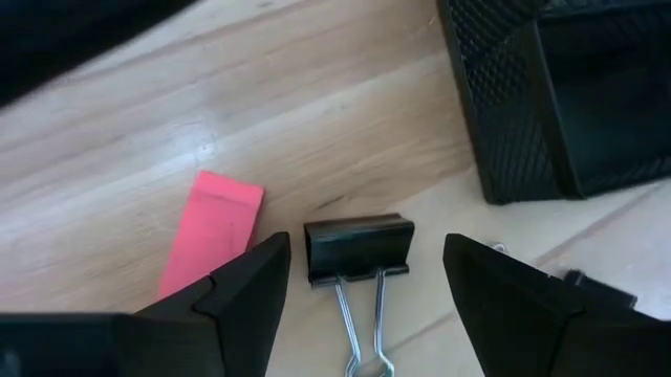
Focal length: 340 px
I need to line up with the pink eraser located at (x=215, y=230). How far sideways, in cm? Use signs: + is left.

4.7

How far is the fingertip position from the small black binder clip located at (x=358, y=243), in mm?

8

